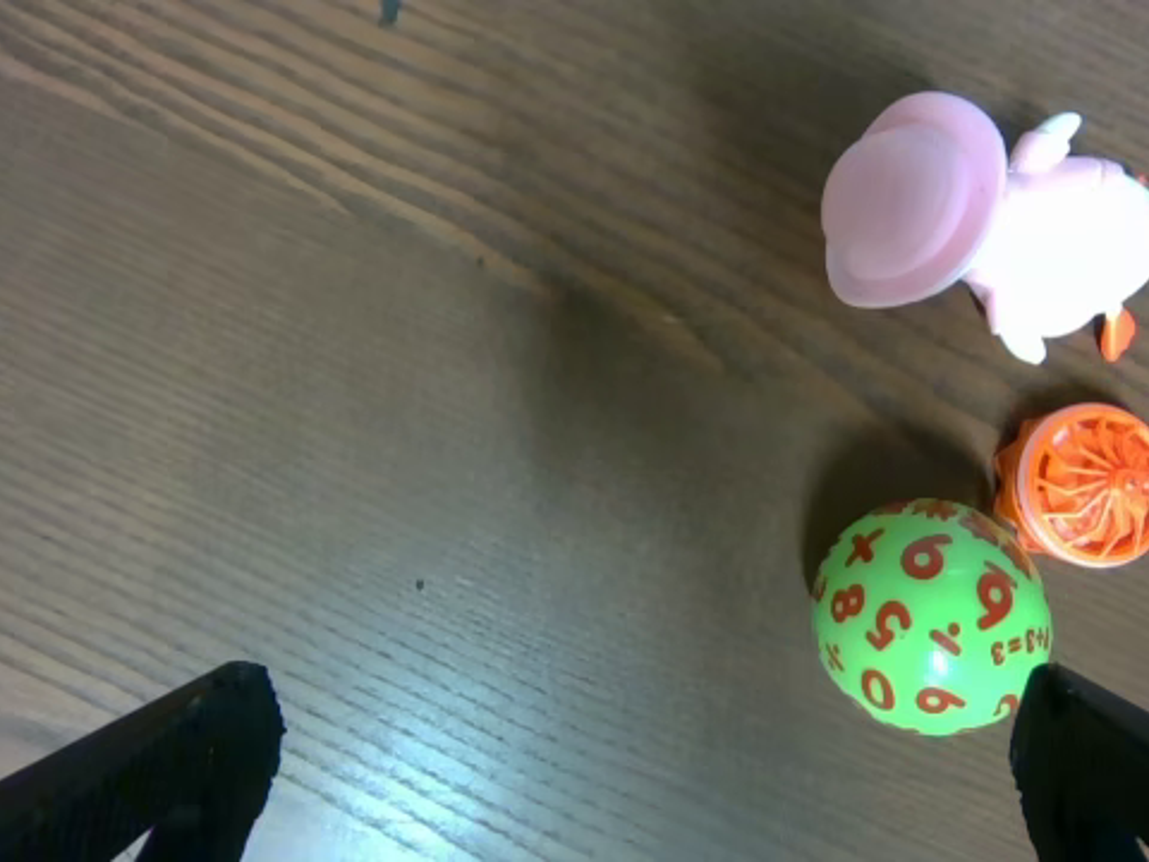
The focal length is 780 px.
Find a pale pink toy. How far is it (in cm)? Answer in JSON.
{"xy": [1040, 226], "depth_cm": 23.6}
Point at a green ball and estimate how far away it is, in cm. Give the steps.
Pixel: (932, 618)
Edge pixels: (907, 501), (956, 731)
Size in the image = sqrt((956 - 907)^2 + (731 - 501)^2) = 235 px
Real size: about 6.2 cm
Depth = focal length * real size / size in the image = 780 * 6.2 / 235 = 20.6 cm
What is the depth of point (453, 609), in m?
0.250
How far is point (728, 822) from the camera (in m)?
0.251
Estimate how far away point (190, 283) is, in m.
0.253
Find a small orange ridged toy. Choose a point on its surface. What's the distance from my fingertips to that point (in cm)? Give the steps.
Where the fingertips would meet: at (623, 707), depth: about 9.5 cm
Small orange ridged toy: at (1087, 468), depth: about 24.4 cm
Forward = object depth - fingertip depth = 24.4 - 9.5 = 14.9 cm
Right of the fingertips: about 14.5 cm
Down from the fingertips: about -2.2 cm
Straight-line distance = sqrt(forward^2 + right^2 + down^2) = sqrt(14.9^2 + 14.5^2 + (-2.2)^2) = 20.9 cm
